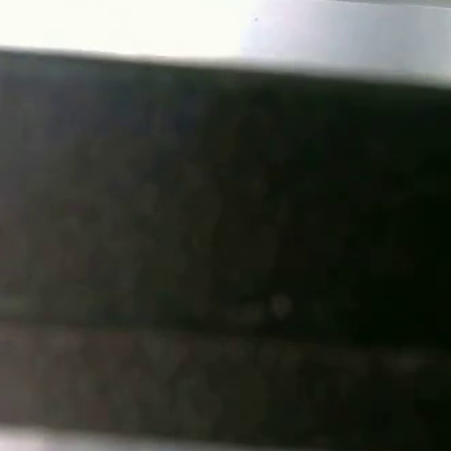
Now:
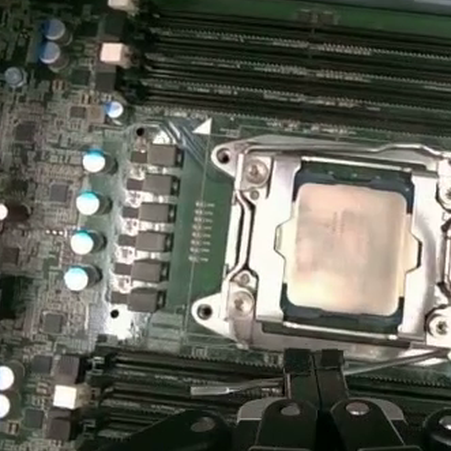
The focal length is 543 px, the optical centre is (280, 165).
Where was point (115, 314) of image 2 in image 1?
out of view
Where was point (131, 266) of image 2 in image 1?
out of view
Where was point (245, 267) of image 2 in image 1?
out of view
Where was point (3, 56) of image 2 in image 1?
out of view
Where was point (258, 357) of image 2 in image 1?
out of view
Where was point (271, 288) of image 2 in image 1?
out of view
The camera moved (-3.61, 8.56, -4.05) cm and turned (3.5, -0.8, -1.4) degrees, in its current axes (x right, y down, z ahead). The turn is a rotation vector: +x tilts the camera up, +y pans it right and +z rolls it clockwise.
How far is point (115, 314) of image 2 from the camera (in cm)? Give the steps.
Match in image 1: out of view, so can't triangulate
Depth: about 19.1 cm
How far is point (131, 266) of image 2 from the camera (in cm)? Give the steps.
Match in image 1: out of view, so can't triangulate
Depth: about 18.8 cm
